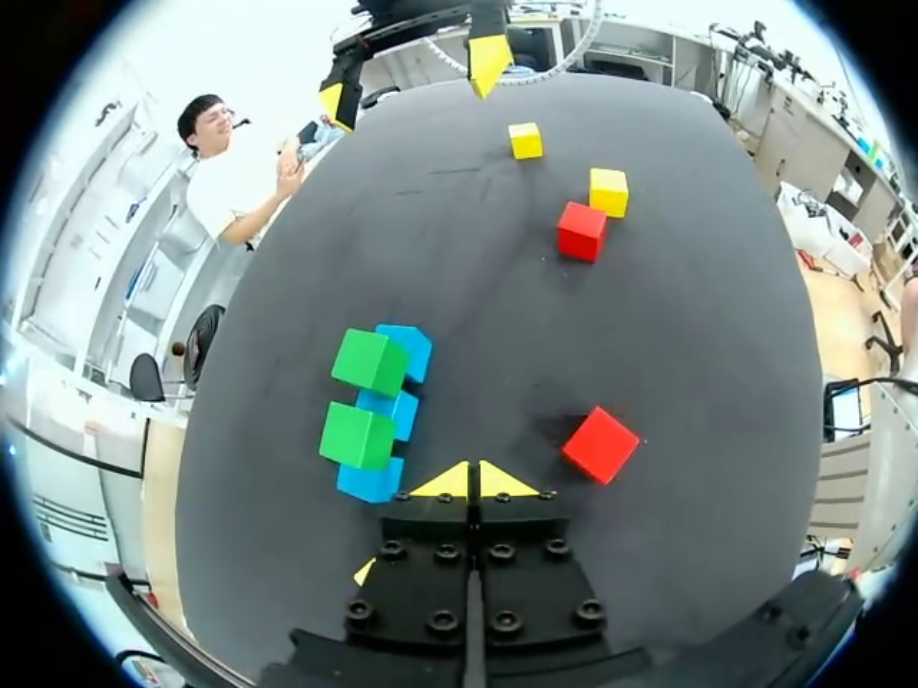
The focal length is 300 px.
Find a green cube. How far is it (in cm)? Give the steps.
Location: (370, 361)
Edge pixels: (363, 387), (381, 334)
Size in pixels = √((381 - 363)² + (387 - 334)²) = 56 px
Real size ≈ 3.0 cm
Distance = focal length × real size / size in pixels = 300 × 3.0 / 56 = 16.1 cm
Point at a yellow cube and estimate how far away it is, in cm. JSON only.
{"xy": [607, 182], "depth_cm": 19.8}
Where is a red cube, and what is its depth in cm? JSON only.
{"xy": [600, 445], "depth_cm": 14.0}
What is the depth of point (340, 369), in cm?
15.8
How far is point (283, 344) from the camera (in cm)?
26.1
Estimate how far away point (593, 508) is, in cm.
15.3
